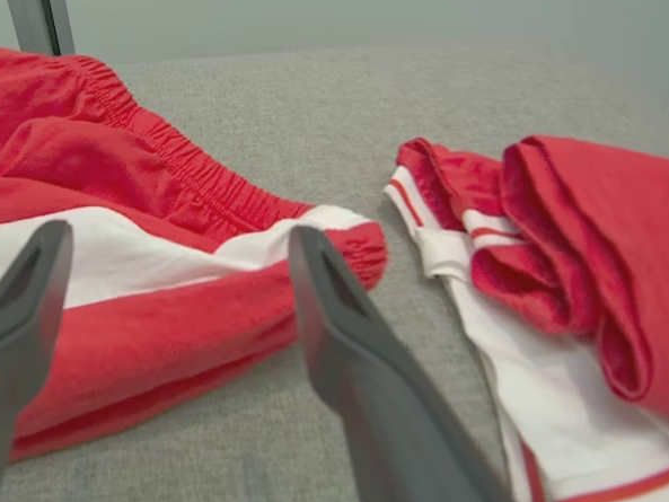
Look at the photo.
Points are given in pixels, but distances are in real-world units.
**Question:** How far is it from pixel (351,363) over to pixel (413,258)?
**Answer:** 14.3 centimeters

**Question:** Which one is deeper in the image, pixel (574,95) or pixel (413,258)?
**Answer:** pixel (574,95)

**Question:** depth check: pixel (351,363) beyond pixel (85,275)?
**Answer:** no

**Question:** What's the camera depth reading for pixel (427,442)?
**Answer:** 7.3 centimeters

